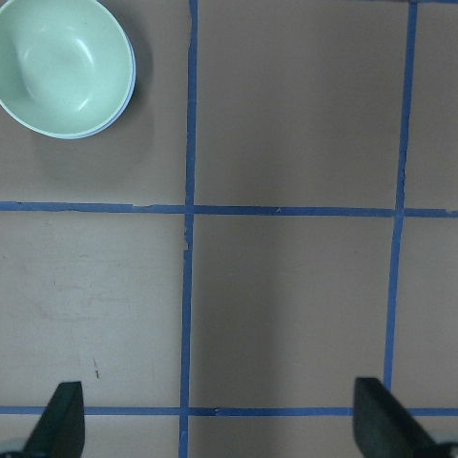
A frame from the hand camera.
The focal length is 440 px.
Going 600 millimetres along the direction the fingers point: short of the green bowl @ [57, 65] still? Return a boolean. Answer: false
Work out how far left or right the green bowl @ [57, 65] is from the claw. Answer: Estimate: 148 millimetres left.
